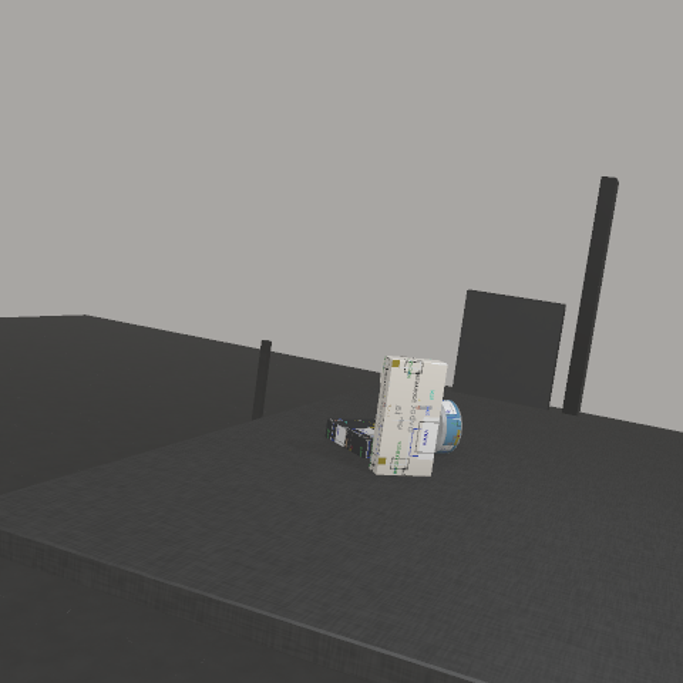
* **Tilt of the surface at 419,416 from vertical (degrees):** 0
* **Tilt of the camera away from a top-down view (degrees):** 83
